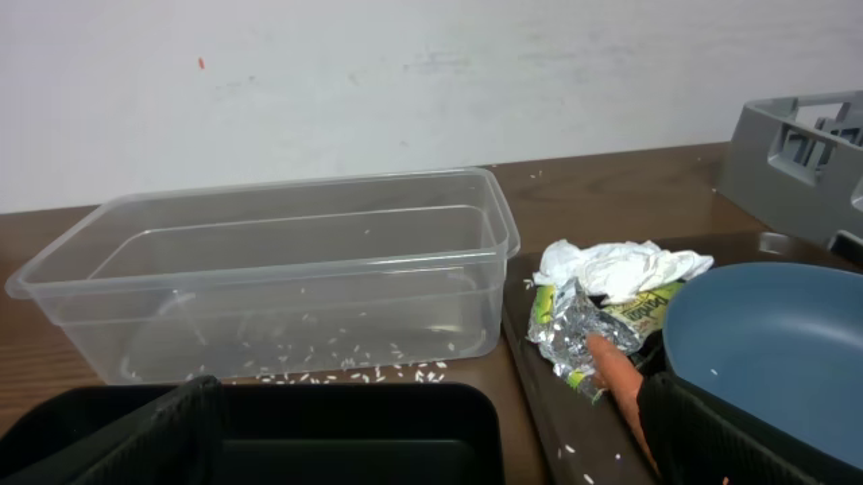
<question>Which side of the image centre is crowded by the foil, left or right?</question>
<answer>Right</answer>
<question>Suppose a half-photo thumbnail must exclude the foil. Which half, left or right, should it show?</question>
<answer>Left</answer>
